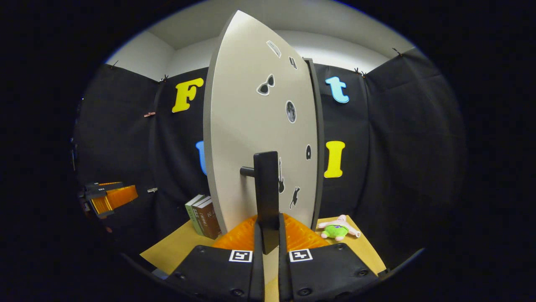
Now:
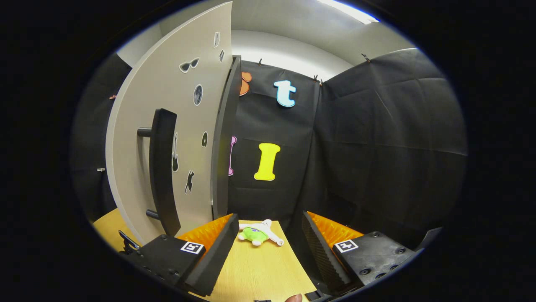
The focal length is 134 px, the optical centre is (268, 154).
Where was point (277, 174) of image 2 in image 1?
[344, 169]
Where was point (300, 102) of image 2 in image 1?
[352, 96]
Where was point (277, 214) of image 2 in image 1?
[343, 208]
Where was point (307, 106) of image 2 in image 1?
[359, 99]
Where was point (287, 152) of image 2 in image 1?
[350, 147]
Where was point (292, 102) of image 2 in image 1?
[346, 98]
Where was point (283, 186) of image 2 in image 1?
[349, 180]
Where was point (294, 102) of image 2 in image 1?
[348, 98]
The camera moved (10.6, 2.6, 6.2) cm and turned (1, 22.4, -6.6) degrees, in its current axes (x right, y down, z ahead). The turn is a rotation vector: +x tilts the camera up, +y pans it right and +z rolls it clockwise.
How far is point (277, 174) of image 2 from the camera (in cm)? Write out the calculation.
Match in image 1: (344, 169)
Lens distortion: too large to triangulate
Estimated depth ≈ 102.4 cm
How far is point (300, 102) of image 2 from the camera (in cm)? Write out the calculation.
Match in image 1: (352, 96)
Lens distortion: too large to triangulate
Estimated depth ≈ 102.6 cm
